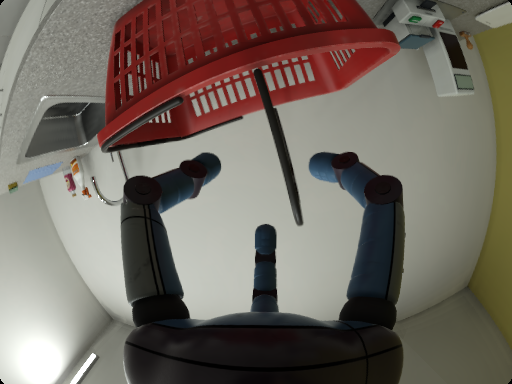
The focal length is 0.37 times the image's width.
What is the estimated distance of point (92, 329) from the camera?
1.216 m

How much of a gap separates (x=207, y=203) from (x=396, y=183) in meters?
0.789

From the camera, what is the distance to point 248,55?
0.143 meters

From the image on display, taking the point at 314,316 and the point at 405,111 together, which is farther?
the point at 314,316

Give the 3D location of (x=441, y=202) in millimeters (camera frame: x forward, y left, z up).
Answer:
(624, -914, -52)

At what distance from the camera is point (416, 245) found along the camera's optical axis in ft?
2.330

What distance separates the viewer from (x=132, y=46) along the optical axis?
0.172 meters

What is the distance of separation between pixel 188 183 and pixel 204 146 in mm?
685

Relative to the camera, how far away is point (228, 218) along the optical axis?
810 mm

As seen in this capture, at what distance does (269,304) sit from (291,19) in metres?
0.527

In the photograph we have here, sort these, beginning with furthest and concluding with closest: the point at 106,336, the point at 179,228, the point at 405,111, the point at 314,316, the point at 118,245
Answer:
the point at 106,336, the point at 118,245, the point at 314,316, the point at 179,228, the point at 405,111

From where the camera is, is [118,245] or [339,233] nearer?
[339,233]

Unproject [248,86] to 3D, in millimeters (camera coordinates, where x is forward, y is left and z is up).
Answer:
(634, 28, 391)

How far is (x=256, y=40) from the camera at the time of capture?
0.149 meters

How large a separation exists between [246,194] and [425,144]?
32.14 inches

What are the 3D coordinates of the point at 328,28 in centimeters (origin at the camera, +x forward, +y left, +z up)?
(13.3, -7.3, 16.5)

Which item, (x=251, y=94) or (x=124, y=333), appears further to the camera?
(x=124, y=333)

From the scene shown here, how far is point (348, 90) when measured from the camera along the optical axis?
580 millimetres

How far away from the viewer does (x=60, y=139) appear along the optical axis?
539mm

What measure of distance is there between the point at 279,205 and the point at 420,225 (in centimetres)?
72.0

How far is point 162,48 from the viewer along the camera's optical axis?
0.167 metres

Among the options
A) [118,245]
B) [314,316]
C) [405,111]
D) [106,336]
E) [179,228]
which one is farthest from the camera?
[106,336]

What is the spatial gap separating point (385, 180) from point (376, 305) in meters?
0.052
